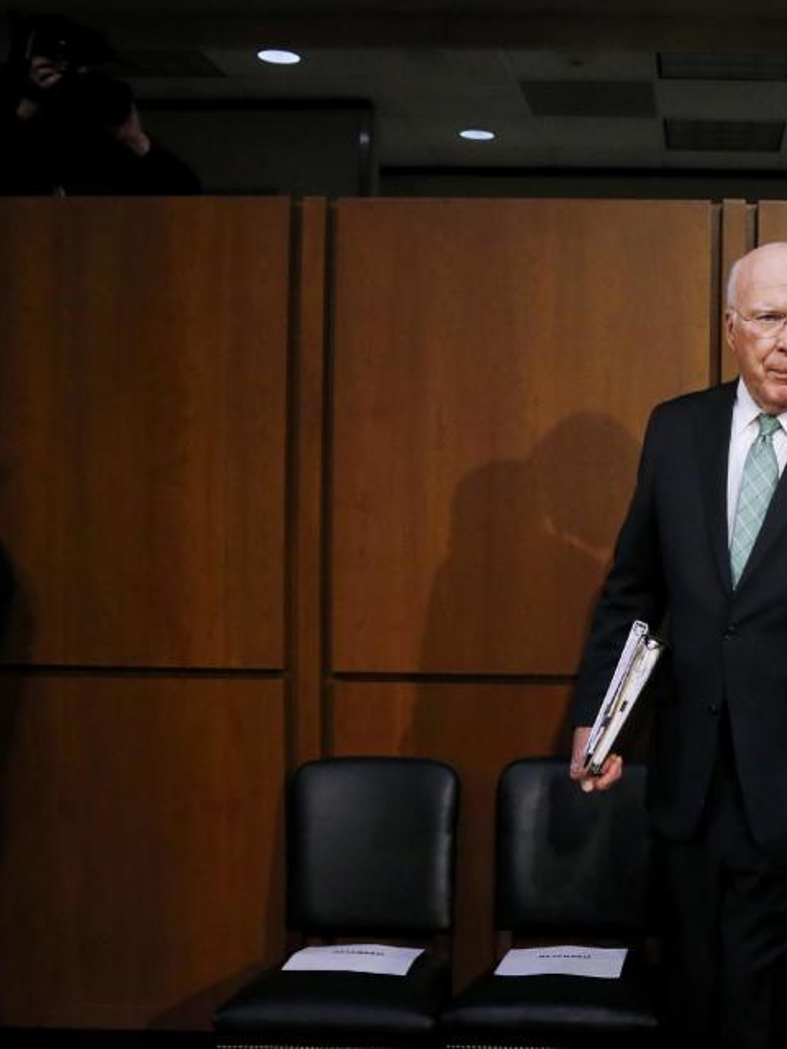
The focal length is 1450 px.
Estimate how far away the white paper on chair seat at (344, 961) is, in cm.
338.9
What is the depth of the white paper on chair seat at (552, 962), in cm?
336.5
